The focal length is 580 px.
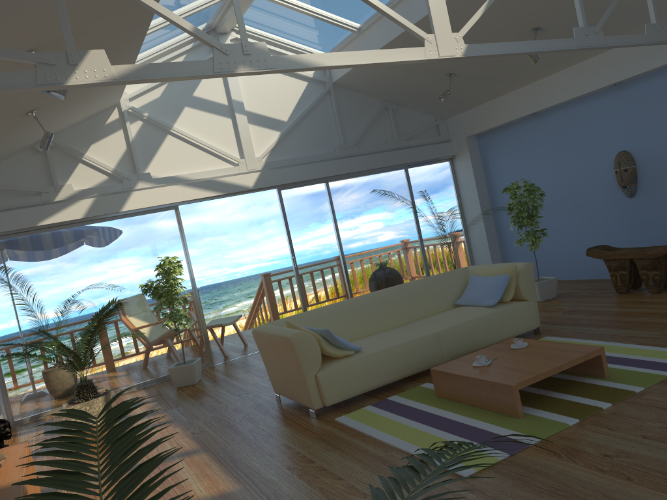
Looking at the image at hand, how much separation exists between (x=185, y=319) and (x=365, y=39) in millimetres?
3922

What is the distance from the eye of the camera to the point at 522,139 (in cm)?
776

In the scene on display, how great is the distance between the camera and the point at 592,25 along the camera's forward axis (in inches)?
227

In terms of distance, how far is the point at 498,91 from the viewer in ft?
24.7

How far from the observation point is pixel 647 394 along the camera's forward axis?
3318 millimetres

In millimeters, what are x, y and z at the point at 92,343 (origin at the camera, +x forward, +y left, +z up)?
(5397, 2255, -873)

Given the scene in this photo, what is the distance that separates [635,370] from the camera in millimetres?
3708

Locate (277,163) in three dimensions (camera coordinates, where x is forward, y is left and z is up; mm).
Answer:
(7444, 718, 1121)

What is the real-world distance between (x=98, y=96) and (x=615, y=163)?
5.64 m

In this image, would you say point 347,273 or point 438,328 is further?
point 347,273

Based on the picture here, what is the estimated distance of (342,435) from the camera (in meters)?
3.72

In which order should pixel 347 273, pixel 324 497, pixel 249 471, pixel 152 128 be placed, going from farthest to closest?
pixel 347 273 → pixel 152 128 → pixel 249 471 → pixel 324 497

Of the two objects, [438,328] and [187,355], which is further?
[187,355]

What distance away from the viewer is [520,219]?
254 inches

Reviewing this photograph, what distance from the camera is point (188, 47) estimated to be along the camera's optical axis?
7010 millimetres

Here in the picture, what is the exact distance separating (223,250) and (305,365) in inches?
392

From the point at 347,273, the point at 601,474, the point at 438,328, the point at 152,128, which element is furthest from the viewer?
the point at 347,273

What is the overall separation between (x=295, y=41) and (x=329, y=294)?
3.34 meters

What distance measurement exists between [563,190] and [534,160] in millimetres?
586

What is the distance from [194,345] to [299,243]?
185 centimetres

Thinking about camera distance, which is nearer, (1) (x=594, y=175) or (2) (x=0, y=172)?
(2) (x=0, y=172)

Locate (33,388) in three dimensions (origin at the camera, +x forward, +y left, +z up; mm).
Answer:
(6121, 3178, -1467)

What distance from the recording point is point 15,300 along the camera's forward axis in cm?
610
